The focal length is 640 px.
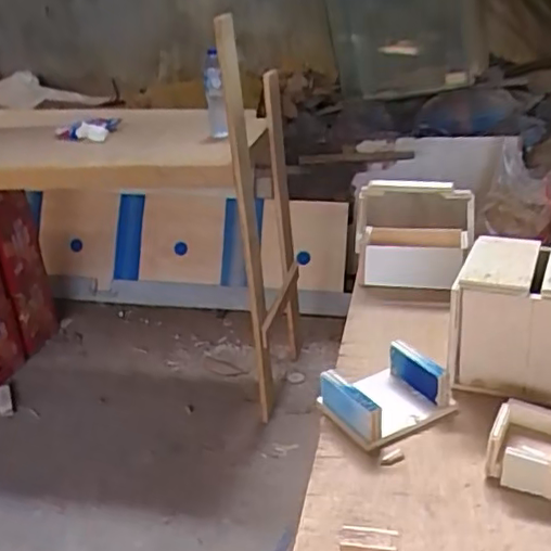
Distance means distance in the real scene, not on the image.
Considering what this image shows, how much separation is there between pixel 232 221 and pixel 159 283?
0.396 metres

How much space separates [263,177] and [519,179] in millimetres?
945

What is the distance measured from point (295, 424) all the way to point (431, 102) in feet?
5.051

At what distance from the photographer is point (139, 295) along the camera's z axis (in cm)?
252.2

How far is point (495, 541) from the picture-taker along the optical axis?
1.672 feet

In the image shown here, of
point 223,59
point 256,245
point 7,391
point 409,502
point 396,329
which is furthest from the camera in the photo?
point 7,391

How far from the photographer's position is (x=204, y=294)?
256.6 cm

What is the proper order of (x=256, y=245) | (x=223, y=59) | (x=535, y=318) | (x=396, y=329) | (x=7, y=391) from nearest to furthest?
(x=535, y=318) < (x=396, y=329) < (x=223, y=59) < (x=256, y=245) < (x=7, y=391)

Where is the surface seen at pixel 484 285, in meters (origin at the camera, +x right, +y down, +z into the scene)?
(0.211, 0.010, 0.635)

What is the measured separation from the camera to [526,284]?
0.621 meters

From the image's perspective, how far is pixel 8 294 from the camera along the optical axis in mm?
2115

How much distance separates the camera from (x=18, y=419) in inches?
78.93

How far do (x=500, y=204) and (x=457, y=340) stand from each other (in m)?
1.612

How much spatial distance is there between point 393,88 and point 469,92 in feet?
1.053

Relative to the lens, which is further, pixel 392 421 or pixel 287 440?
pixel 287 440

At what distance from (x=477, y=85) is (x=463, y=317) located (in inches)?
91.41

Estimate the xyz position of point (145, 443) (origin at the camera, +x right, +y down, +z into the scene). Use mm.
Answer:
(-389, 504, 1907)

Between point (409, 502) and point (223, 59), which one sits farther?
point (223, 59)

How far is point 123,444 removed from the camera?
1919mm

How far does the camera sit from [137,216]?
2606 millimetres

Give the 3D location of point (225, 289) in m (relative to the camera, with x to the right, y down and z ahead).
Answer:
(-0.198, 0.054, 2.511)

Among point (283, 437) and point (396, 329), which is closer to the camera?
point (396, 329)

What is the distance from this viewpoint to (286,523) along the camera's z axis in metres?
1.521
